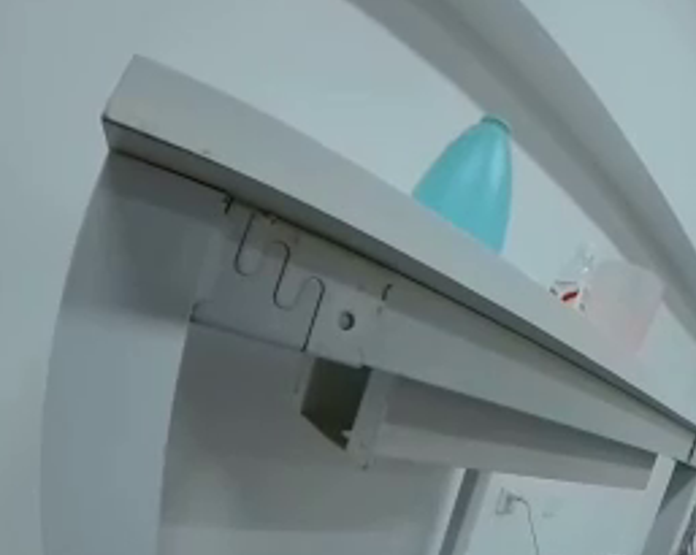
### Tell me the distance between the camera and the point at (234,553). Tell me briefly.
It's about 75.3 cm away.

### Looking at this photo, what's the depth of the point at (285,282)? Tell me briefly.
About 19.5 cm from the camera.

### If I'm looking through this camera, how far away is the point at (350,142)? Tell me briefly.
The camera is 88.3 cm from the point at (350,142).

